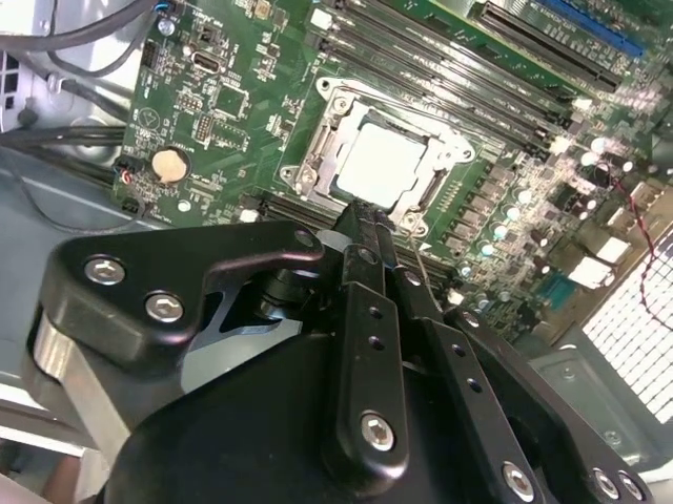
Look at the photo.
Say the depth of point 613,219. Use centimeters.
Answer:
roughly 26 centimeters
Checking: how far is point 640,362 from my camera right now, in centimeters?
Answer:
roughly 23 centimeters
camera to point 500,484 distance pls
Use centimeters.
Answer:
roughly 6 centimeters
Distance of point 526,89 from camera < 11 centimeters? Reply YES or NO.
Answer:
NO
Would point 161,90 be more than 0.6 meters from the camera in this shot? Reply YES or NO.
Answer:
NO
